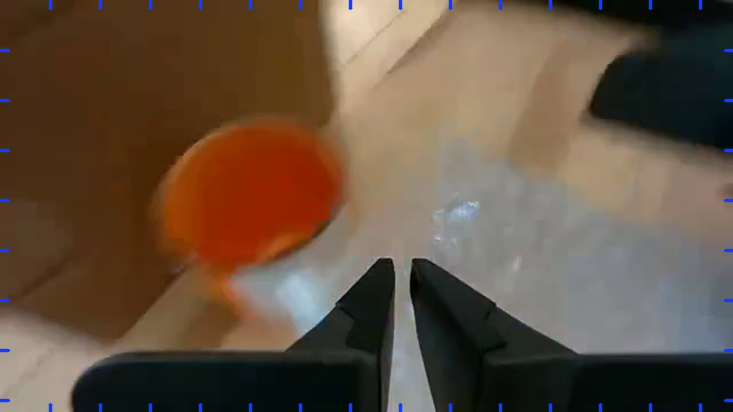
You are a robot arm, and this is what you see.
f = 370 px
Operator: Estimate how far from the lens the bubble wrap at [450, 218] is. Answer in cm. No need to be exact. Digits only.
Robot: 27
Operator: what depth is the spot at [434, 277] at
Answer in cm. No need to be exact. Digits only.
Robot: 9
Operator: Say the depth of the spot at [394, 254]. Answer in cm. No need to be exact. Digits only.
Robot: 26
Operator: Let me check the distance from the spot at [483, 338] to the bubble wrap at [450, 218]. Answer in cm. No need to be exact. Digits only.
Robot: 22
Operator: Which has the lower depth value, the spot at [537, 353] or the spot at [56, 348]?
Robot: spot at [537, 353]
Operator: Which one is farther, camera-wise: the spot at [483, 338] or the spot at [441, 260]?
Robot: spot at [441, 260]
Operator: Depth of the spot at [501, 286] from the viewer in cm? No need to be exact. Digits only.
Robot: 25
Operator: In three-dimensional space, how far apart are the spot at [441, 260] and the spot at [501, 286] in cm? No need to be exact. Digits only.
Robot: 4
